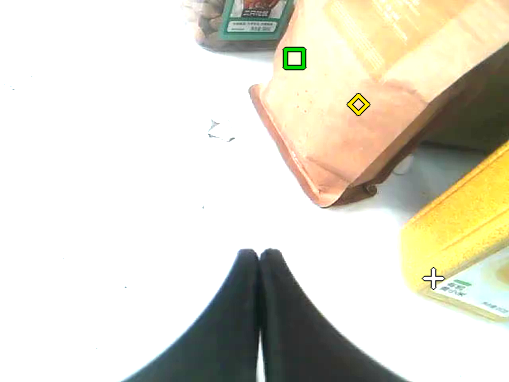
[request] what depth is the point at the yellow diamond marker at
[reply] 22.8 cm from the camera.
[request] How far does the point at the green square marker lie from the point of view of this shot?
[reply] It's 26.7 cm away.
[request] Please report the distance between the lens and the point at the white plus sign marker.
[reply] Estimated at 24.3 cm.
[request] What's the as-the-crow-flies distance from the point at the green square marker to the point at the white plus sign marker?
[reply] It comes to 16.7 cm.
